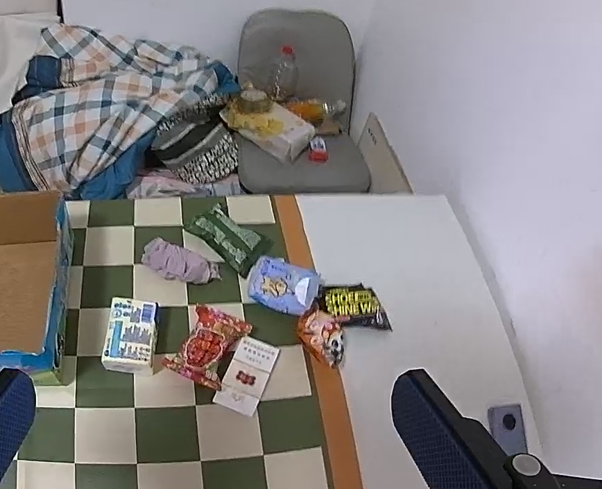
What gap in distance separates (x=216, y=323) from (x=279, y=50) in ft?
3.362

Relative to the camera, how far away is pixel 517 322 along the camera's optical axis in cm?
74.0

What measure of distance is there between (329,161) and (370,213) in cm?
56.2

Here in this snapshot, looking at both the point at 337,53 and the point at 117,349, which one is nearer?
the point at 117,349

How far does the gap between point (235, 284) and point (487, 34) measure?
733 mm

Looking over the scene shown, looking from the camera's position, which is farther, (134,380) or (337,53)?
(337,53)

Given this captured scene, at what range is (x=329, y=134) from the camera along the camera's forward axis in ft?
4.686

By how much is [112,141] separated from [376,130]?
80.7 cm

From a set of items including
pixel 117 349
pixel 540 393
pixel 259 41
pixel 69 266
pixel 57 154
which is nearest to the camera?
pixel 117 349

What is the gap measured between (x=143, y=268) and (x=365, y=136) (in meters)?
0.981

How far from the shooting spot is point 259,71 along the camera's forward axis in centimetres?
131.8

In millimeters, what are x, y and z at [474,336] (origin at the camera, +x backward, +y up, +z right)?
(-712, -158, 315)

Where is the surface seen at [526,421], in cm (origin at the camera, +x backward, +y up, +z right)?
(-63.4, -29.9, 41.2)

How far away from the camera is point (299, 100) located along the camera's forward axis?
4.573 feet

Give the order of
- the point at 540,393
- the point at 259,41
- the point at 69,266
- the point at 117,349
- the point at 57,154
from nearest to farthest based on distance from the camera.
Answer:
1. the point at 117,349
2. the point at 69,266
3. the point at 540,393
4. the point at 57,154
5. the point at 259,41

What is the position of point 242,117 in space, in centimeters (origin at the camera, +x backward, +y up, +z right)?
(-127.7, 39.3, -17.2)

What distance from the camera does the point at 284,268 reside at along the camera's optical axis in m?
0.660

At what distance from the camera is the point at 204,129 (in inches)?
48.90

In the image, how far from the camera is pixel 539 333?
680 millimetres

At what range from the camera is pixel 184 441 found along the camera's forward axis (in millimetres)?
494

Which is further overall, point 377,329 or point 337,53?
point 337,53

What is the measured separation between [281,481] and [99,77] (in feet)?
3.879

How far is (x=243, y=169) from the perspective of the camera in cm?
125.9
